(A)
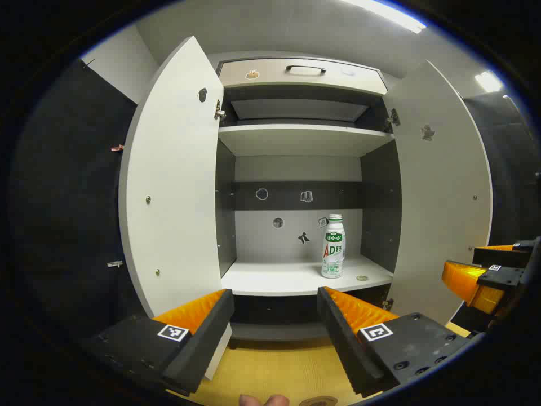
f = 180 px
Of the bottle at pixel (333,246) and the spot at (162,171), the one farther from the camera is the bottle at pixel (333,246).
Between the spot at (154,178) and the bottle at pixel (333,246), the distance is 45.1 cm.
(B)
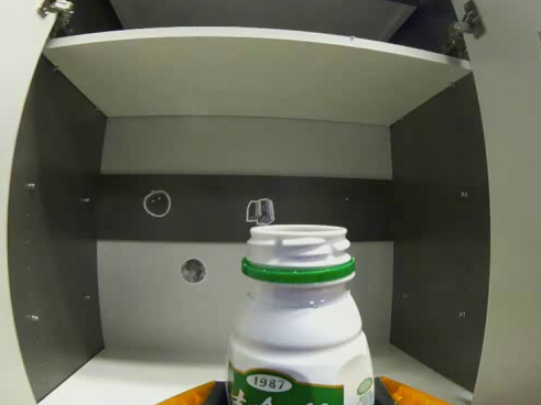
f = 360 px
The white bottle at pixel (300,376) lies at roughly 10.1 cm from the camera.
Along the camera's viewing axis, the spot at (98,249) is 54.2 cm out.
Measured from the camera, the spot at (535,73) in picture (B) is 23.9 cm away.
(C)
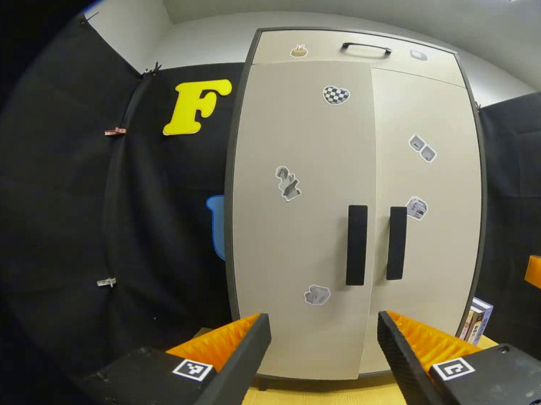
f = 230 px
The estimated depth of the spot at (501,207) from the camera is 66.9 cm.
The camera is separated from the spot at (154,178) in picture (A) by 18.4 cm.
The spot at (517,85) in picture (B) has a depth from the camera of 26.7 cm.
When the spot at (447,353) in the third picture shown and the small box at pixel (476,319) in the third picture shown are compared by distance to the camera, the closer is the spot at (447,353) in the third picture shown.
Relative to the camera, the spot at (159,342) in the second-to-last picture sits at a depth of 53.4 cm.
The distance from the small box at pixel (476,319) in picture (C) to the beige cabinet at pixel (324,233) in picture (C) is 61.4 cm.
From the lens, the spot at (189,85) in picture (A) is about 22.4 cm away.
